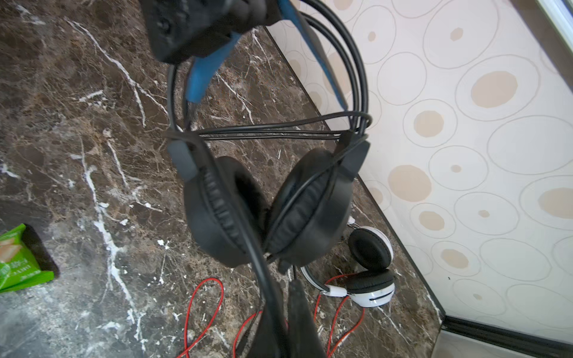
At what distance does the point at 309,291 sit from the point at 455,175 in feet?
1.337

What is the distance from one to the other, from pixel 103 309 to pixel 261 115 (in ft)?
1.434

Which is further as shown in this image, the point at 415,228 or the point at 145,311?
the point at 415,228

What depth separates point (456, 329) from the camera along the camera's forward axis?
590 mm

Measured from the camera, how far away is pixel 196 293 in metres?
0.339

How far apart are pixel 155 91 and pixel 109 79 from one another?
0.074 metres

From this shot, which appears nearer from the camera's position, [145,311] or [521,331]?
[145,311]

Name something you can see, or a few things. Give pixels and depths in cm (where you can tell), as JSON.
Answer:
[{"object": "wall", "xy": [465, 123], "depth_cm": 40.2}, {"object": "white headset", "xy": [369, 270]}, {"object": "black headset", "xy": [263, 210]}]

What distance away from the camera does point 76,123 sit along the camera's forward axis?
0.333m

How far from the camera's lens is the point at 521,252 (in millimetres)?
424

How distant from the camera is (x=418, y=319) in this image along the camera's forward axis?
1.768 ft

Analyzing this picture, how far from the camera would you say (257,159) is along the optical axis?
466mm

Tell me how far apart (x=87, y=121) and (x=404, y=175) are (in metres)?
0.689

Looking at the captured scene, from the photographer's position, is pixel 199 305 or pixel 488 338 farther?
pixel 488 338

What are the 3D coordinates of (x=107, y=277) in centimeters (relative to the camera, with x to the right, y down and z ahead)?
(-26.4, 13.9, 29.6)

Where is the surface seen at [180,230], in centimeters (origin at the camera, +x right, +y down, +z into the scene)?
(-18.7, 8.9, 35.6)

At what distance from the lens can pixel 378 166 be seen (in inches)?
22.81

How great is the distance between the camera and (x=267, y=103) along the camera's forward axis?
0.525m
